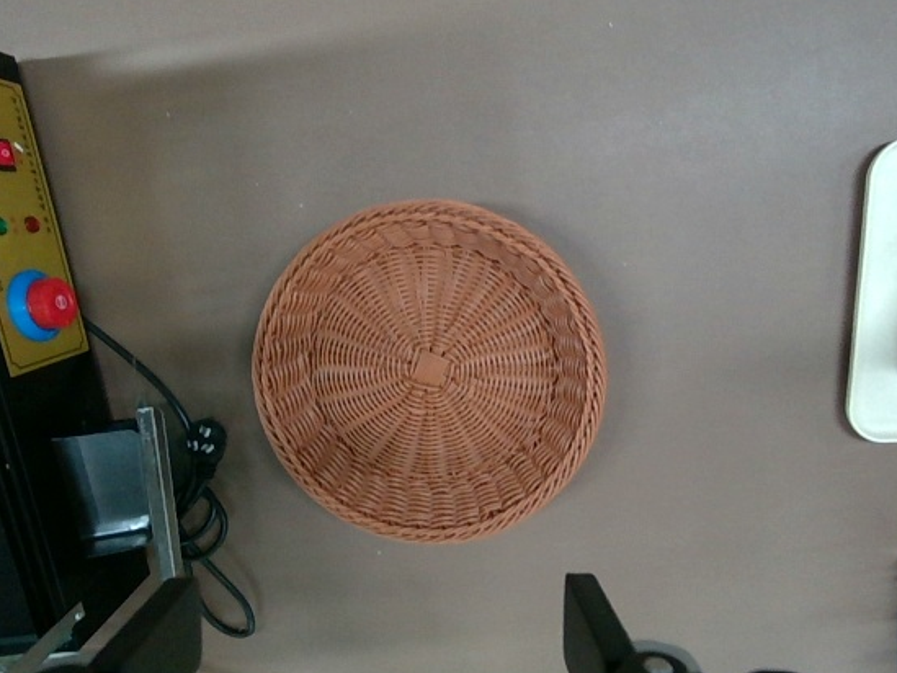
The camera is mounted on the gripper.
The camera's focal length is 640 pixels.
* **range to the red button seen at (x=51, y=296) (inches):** 20.0
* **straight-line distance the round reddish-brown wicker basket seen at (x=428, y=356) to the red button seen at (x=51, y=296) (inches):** 12.2
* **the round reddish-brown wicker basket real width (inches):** 11.5
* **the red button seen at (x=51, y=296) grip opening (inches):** 1.5
